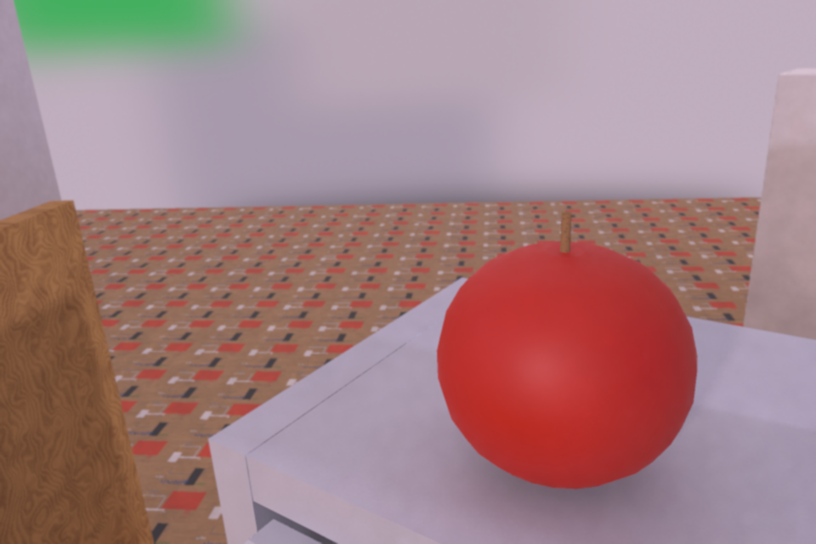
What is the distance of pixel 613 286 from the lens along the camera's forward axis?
151 mm

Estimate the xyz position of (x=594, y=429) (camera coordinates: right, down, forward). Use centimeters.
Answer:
(4.2, 3.5, 14.4)

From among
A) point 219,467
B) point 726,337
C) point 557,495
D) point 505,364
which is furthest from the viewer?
point 726,337

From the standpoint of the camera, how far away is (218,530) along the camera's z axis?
165.3 centimetres

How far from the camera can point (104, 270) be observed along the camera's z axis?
12.027 feet

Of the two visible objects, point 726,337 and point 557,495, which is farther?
point 726,337

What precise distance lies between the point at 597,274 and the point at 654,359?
23 mm

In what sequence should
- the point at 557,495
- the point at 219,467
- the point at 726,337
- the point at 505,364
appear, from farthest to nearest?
the point at 726,337 → the point at 219,467 → the point at 557,495 → the point at 505,364

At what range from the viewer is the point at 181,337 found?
2772mm

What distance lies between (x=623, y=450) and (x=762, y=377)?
10.4cm

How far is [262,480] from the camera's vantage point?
0.193 metres

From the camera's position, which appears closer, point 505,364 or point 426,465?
point 505,364

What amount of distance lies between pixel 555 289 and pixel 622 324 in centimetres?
1.7

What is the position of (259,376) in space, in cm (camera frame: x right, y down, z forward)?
(-55.5, 38.9, 241.1)

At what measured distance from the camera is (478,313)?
0.157 meters

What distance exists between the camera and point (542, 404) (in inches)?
5.68

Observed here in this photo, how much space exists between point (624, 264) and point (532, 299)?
0.090ft

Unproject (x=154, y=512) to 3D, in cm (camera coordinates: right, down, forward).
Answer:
(-68.0, 64.6, 172.9)

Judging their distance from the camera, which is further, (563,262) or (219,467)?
(219,467)

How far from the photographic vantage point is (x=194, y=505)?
1.749 meters

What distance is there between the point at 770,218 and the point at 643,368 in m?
1.411

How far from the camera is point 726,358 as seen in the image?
0.235 meters

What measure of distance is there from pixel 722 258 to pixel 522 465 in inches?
140.41
